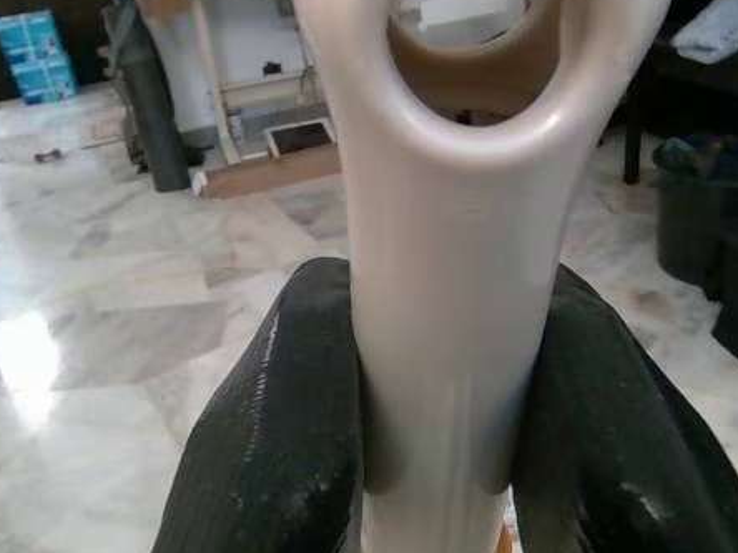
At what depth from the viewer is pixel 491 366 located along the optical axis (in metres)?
0.068

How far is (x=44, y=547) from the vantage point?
113.8 centimetres

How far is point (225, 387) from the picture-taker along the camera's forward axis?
0.235 feet

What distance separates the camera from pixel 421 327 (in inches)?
2.56

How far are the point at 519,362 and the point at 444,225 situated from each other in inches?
0.79

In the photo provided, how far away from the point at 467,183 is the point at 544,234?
0.033 ft

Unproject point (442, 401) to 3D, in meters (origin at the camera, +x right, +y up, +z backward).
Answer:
(0.008, -0.013, -0.070)

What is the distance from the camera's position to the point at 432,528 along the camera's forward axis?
3.40 inches

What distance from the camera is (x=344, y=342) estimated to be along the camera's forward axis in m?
0.072

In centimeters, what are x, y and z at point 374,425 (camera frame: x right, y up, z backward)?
(0.1, -1.7, -7.7)

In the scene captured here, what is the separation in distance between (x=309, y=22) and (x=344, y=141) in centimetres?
1.1

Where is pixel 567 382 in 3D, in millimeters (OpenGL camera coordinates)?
(21, -11, -70)

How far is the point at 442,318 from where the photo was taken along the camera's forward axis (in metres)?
0.064

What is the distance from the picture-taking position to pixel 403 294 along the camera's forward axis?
64 mm

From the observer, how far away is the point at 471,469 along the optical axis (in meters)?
0.078
